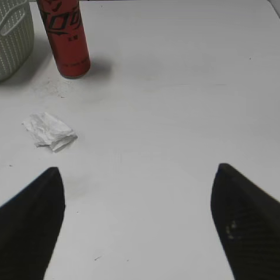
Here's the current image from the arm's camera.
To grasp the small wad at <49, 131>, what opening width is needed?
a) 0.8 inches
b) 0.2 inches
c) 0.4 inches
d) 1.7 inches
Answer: d
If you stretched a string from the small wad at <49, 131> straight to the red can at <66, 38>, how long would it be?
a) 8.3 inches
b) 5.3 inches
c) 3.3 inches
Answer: b
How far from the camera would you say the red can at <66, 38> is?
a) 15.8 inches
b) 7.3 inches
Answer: a
